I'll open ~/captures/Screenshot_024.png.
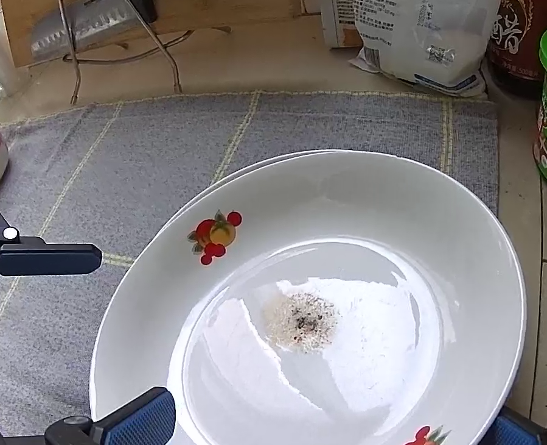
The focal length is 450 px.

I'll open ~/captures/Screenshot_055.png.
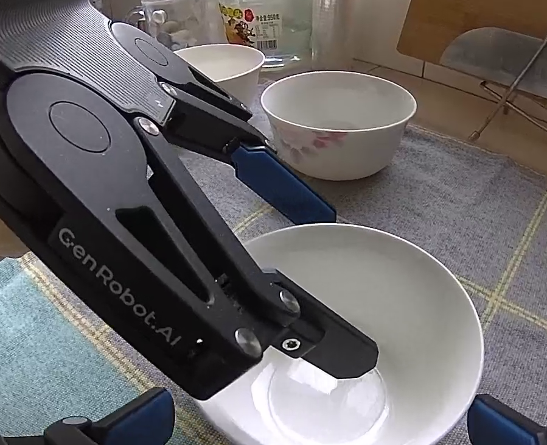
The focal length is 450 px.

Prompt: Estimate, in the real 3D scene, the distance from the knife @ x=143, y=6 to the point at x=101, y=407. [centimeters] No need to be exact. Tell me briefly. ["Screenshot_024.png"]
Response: Just about 31 cm.

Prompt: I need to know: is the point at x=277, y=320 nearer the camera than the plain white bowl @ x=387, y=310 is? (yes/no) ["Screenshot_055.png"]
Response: Yes

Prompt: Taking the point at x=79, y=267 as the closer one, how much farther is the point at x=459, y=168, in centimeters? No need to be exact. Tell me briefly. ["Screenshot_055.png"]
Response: Something like 24 cm.

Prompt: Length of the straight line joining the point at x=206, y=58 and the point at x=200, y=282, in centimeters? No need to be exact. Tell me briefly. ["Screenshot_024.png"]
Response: About 28 cm apart.

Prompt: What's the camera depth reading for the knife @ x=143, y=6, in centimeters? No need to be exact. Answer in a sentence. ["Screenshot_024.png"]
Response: Its depth is about 34 cm.

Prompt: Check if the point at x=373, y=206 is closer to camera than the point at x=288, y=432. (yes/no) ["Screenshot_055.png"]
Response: No

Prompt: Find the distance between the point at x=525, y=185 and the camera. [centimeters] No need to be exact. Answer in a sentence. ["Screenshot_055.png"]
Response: It's about 31 cm away.

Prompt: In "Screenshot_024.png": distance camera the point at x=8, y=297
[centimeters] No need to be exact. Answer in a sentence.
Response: It's roughly 30 cm from the lens.

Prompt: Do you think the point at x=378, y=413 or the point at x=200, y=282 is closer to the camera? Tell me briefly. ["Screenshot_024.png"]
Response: The point at x=378, y=413, it seems.

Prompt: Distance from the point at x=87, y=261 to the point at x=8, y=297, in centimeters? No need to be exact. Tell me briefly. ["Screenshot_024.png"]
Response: Straight line: 16 cm.

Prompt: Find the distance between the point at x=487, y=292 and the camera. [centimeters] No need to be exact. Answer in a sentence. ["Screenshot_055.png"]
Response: It's roughly 23 cm from the lens.

